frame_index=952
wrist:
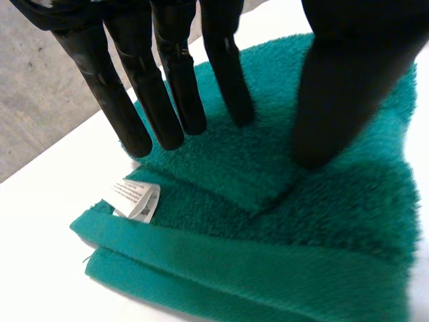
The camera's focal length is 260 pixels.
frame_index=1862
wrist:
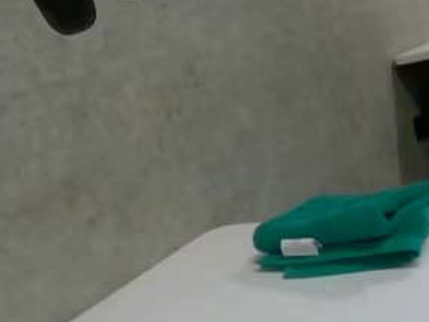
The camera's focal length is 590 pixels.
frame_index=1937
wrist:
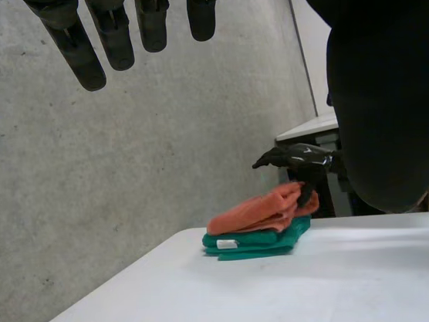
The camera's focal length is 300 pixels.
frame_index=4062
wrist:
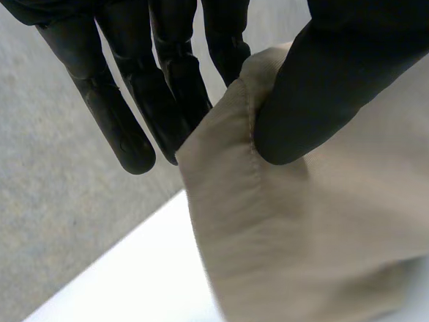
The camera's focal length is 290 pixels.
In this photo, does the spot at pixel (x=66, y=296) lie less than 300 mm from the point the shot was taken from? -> nope
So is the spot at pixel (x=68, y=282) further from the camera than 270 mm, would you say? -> yep
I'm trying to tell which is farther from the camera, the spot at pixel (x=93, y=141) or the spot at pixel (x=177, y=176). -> spot at pixel (x=177, y=176)
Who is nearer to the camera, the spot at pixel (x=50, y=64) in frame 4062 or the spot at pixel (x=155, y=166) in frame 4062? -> spot at pixel (x=50, y=64) in frame 4062
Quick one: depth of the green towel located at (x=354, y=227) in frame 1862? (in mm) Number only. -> 659
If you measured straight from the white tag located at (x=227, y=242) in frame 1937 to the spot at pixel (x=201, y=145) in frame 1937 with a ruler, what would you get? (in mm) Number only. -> 568
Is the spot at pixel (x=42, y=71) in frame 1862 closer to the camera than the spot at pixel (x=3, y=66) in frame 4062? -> nope
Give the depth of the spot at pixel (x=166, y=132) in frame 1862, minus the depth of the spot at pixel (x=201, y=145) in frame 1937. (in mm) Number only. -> -189
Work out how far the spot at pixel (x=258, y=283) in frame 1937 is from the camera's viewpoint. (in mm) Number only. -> 535
